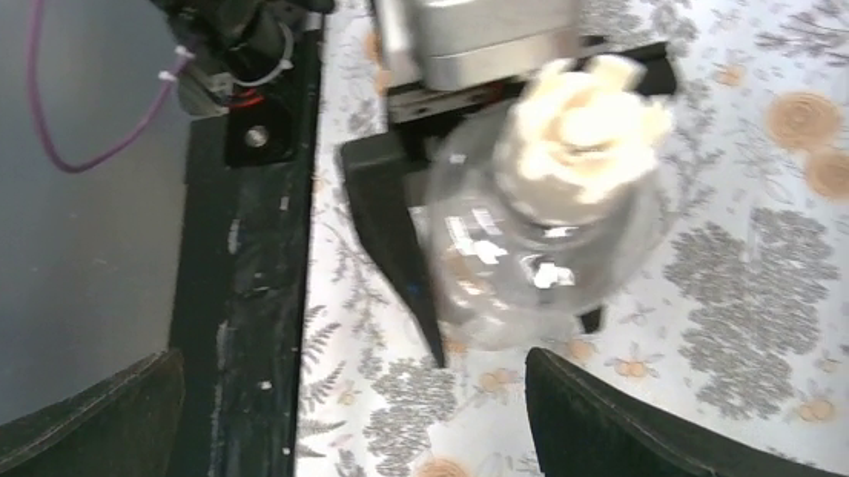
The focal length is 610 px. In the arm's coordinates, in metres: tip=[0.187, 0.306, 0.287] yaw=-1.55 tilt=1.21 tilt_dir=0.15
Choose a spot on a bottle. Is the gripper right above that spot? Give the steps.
Bottle: at (544, 198)
Where the gripper would land: (500, 435)
Error right in the image ≈ 0.049 m
Error up in the image ≈ 0.033 m
Image right, in the arm's axes = (cos(yaw), sin(yaw)) = (cos(-1.55), sin(-1.55)) = (0.021, -1.000)
Image up, in the arm's axes = (-sin(yaw), cos(yaw)) = (1.000, 0.021)
Move = error right × image right + error up × image up = 0.049 × (0.021, -1.000) + 0.033 × (1.000, 0.021) = (0.034, -0.048) m
New position = tip + move = (0.187, 0.306) + (0.034, -0.048) = (0.221, 0.258) m
Distance to move = √(0.034² + (-0.048)²) = 0.059 m
Lined up (within 0.02 m)? 0.059 ≥ 0.02, so no
